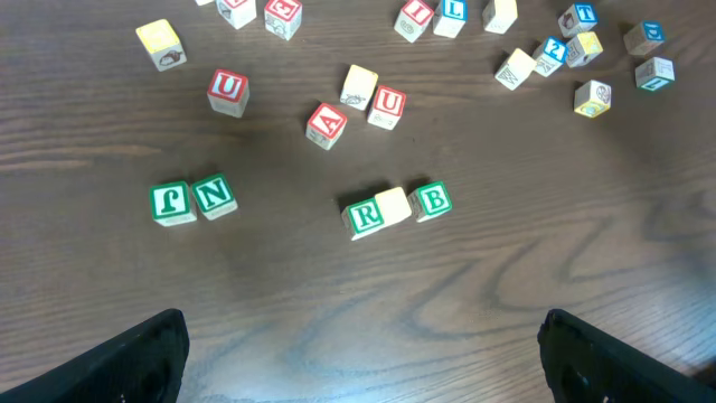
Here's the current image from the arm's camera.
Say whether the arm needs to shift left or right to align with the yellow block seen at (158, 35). left
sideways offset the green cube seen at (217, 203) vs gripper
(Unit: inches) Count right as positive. -4.9
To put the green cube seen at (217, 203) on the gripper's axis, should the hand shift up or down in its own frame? down
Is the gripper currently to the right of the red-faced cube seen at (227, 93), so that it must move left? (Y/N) Y
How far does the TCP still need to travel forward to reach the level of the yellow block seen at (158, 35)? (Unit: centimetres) 30.5
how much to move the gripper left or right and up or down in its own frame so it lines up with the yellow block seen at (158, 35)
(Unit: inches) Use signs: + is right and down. (-7.6, -2.5)
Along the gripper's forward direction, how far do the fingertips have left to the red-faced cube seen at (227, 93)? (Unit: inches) 11.0
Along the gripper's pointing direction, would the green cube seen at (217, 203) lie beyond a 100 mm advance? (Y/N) Y
